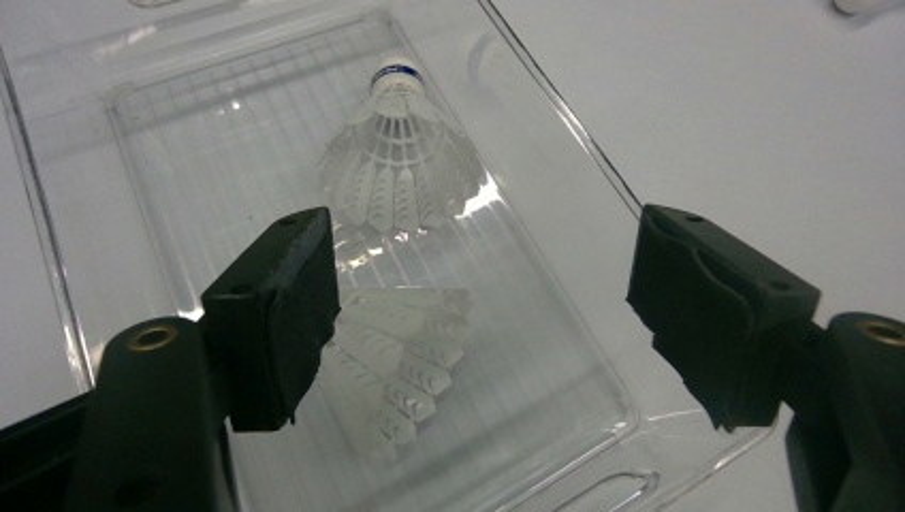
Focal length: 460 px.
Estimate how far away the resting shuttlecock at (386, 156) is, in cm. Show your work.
Physical size ≈ 6.1 cm
Endpoints: (356, 114), (435, 225)
Size in the image = √((435 - 356)² + (225 - 114)²) = 136 px
Distance from the camera = focal length × physical size / size in the image = 460 × 6.1 / 136 = 20.6 cm
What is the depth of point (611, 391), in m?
0.194
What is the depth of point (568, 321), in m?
0.204
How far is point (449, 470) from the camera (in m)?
0.177
